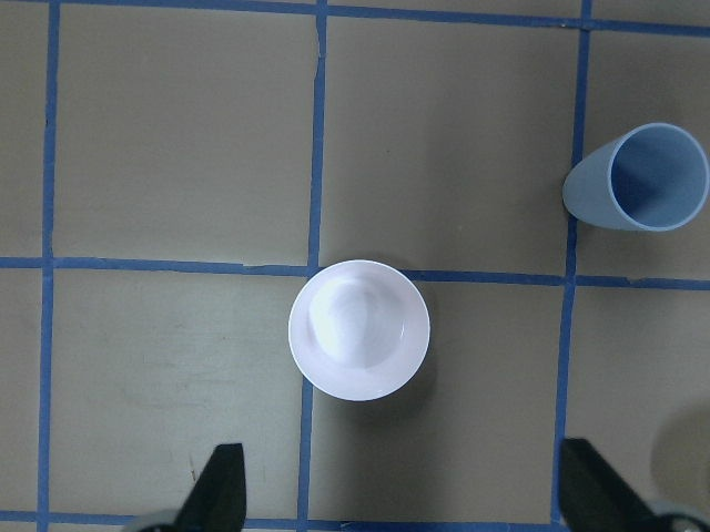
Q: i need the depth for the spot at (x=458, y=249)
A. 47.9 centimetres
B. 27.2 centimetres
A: A
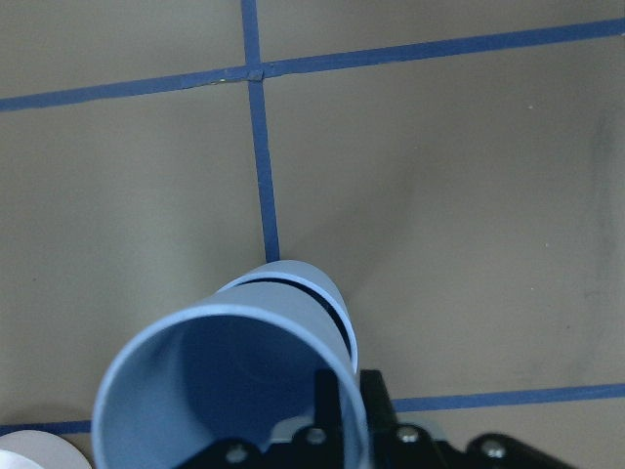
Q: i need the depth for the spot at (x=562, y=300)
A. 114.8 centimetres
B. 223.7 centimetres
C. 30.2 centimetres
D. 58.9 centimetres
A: C
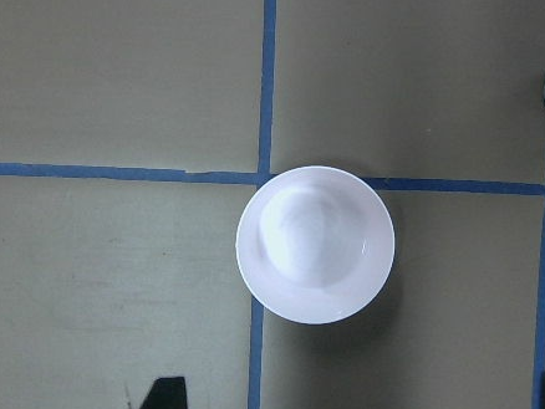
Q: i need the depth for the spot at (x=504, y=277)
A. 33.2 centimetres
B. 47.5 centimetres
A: B
